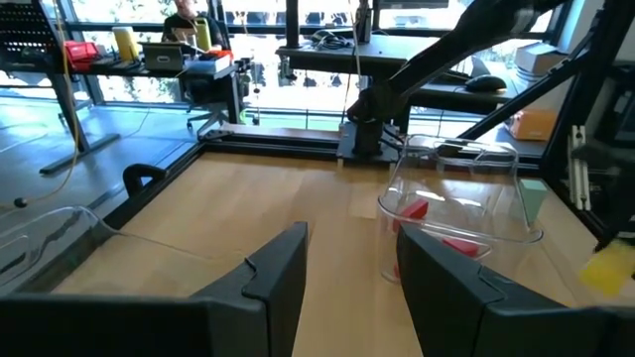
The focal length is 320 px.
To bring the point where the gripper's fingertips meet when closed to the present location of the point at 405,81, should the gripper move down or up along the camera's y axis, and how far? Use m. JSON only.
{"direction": "up", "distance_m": 0.189}

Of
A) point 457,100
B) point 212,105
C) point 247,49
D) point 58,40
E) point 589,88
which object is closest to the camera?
point 589,88

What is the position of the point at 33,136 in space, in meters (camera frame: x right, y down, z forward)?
(-2.728, -0.428, 3.013)

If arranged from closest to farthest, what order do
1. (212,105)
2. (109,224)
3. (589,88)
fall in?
(109,224) < (589,88) < (212,105)

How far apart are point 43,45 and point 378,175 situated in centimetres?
230.7

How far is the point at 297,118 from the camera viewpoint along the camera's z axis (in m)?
3.230

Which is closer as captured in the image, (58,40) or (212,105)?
(58,40)

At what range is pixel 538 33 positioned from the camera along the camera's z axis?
2958mm

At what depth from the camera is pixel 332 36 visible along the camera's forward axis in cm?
125.6

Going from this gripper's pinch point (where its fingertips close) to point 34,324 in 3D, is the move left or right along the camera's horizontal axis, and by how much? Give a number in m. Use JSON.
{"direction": "left", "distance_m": 0.042}

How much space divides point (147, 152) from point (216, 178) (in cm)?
249.4

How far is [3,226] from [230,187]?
2103 mm

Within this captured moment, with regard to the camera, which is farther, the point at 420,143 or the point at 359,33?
the point at 359,33

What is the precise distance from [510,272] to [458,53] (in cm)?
30.7

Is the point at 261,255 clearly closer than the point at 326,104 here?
Yes

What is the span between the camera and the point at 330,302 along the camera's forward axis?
0.383 metres

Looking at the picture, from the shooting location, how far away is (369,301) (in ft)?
1.258

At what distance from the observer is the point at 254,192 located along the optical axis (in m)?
0.597

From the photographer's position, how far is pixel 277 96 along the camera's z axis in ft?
10.795

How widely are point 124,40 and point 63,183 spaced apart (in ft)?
3.650

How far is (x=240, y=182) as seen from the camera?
0.626m

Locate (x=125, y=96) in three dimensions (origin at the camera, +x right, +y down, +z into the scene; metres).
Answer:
(-2.065, -0.898, 3.370)

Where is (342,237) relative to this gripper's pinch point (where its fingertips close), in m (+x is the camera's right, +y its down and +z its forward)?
(0.024, 0.066, 0.379)

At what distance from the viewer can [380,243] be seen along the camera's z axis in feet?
1.553

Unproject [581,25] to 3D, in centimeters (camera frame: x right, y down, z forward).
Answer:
(209.7, -125.3, 254.6)

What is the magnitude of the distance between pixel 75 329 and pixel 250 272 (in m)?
0.036

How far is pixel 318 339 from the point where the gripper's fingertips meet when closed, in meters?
0.274
